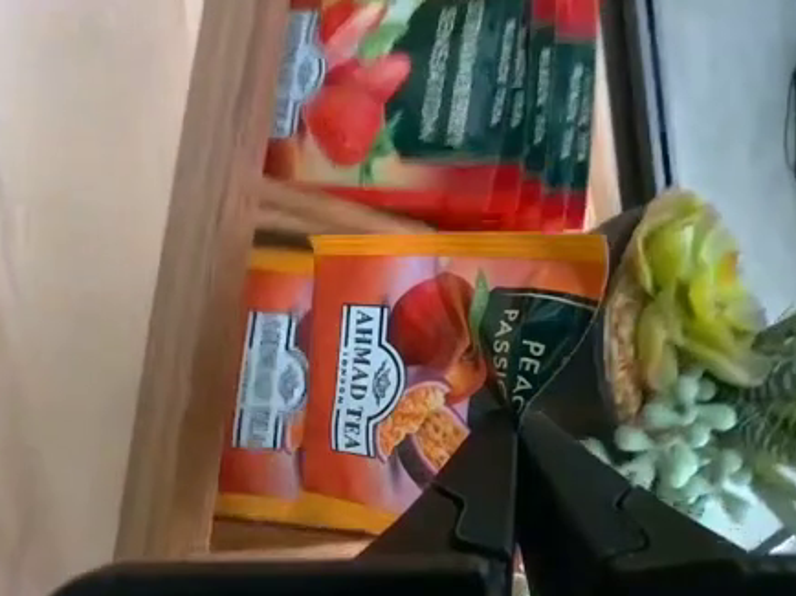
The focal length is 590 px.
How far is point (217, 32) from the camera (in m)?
0.152
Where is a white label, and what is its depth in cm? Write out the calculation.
Location: (369, 386)
Endpoints: (363, 455), (377, 307)
Size in the image = √((377 − 363)² + (455 − 307)²) = 149 px
Real size ≈ 3.3 cm
Distance = focal length × real size / size in the image = 590 × 3.3 / 149 = 13.1 cm
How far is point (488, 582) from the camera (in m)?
0.034
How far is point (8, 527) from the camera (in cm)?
13.4
